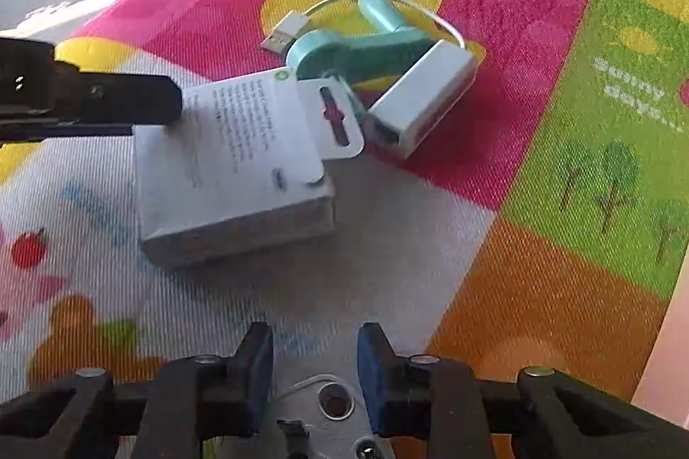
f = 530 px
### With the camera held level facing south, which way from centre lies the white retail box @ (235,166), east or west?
east

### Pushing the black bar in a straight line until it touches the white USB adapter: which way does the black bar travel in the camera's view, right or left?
right

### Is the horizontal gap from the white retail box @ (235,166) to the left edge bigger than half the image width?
no

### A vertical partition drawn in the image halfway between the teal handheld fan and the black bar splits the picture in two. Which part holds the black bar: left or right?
left

